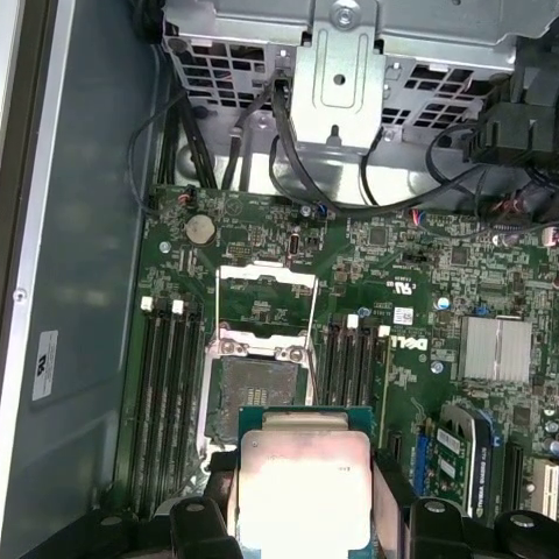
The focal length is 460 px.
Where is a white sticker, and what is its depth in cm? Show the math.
Position in the image: (47, 365)
Endpoints: (40, 398), (49, 331)
Size in pixels = √((49 - 40)² + (398 - 331)²) = 68 px
True size ≈ 3.0 cm
Distance = focal length · true size / size in pixels = 460 · 3.0 / 68 = 20.3 cm
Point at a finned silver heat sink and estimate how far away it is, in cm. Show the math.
Position in the image: (496, 346)
Endpoints: (461, 347), (529, 352)
Size in pixels = √((529 - 461)² + (352 - 347)²) = 68 px
True size ≈ 4.5 cm
Distance = focal length · true size / size in pixels = 460 · 4.5 / 68 = 30.4 cm
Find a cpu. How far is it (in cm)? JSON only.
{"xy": [302, 485], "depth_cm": 15.0}
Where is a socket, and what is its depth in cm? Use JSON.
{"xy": [257, 373], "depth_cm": 31.2}
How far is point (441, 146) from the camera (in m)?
0.343
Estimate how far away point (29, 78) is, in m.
0.174
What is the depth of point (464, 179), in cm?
30.7
